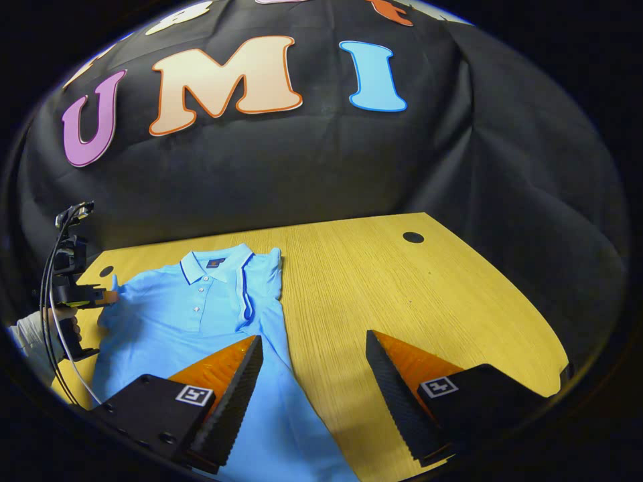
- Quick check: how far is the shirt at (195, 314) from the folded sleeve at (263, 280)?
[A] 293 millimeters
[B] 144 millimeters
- B
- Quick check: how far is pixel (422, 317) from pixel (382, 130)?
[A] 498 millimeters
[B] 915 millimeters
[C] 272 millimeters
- A
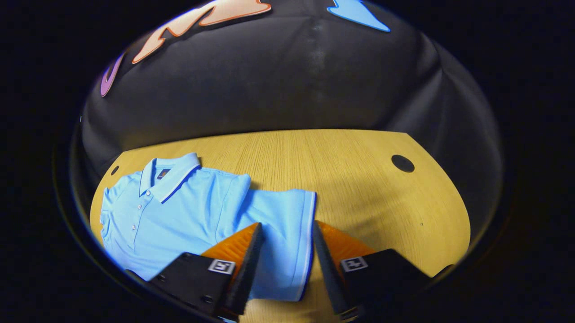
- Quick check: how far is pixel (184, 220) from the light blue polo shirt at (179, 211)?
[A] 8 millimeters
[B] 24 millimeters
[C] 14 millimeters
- B
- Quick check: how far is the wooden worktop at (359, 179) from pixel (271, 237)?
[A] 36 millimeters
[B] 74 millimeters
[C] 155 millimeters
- C
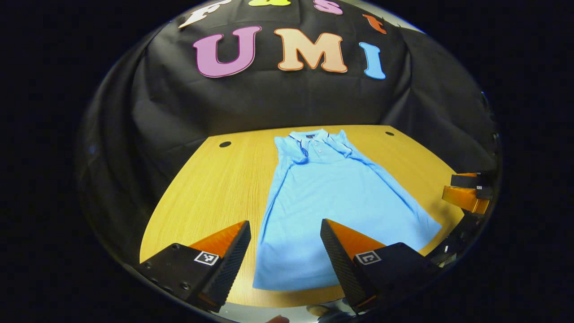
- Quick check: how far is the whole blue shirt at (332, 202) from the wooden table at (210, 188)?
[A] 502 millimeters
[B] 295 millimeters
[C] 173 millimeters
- B
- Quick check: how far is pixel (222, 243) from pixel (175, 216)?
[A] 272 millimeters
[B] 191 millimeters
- A
